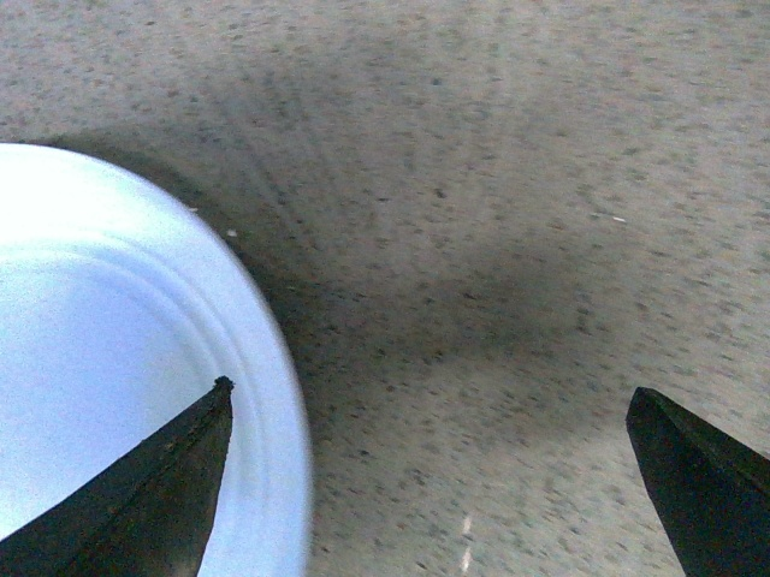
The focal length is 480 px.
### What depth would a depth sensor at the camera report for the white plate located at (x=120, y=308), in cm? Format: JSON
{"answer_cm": 16.2}

